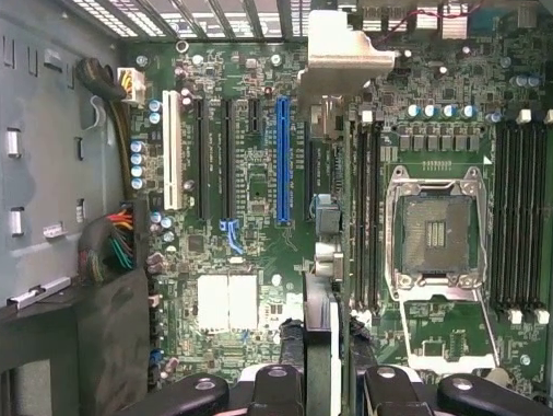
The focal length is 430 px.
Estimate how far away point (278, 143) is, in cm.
31.3
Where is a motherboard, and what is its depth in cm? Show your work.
Location: (406, 192)
Opposite edges: (136, 192), (552, 205)
Size in pixels = sqrt((552 - 136)**2 + (205 - 192)**2) = 416 px
Actual size ~ 31.5 cm
Depth = focal length * actual size / size in pixels = 430 * 31.5 / 416 = 32.6 cm
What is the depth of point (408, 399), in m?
0.093
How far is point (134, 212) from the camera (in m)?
0.305
